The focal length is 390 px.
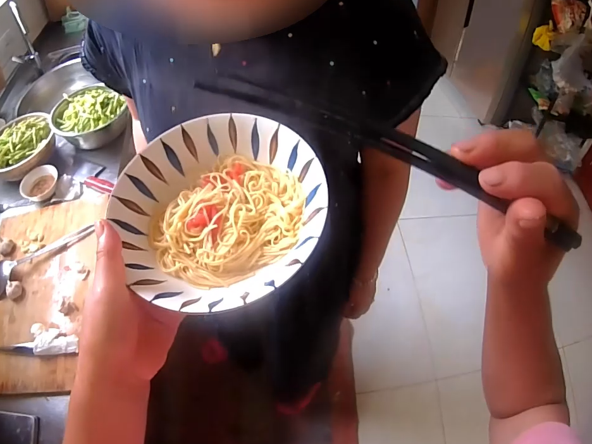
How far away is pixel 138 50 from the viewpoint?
1.331 ft

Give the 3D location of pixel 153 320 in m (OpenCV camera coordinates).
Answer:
(-0.113, 0.080, 0.292)

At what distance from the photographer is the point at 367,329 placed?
1607 mm

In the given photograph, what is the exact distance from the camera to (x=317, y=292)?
0.66 m

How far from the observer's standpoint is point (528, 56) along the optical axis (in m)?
2.08

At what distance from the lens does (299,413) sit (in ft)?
4.10

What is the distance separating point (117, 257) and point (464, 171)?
0.777ft

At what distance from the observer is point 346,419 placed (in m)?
1.33

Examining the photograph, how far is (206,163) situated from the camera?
13.88 inches

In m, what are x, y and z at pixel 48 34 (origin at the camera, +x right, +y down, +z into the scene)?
(-1.171, -0.996, 1.508)

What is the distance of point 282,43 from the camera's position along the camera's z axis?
1.215 feet

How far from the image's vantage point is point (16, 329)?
66.9 centimetres

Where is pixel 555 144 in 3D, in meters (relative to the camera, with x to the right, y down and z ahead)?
(1.753, -0.526, 2.117)
